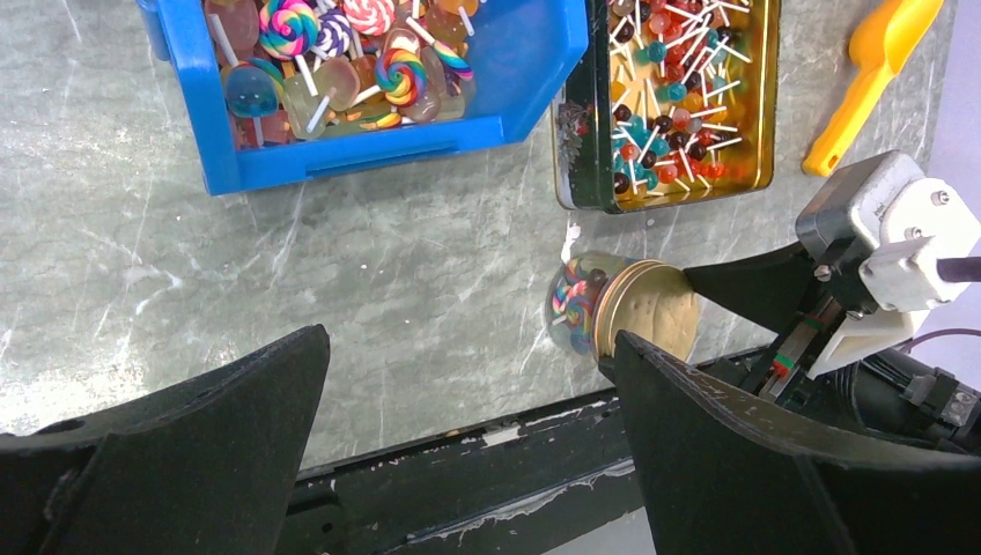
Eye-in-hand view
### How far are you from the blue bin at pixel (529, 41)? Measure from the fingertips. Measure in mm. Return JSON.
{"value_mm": 147}

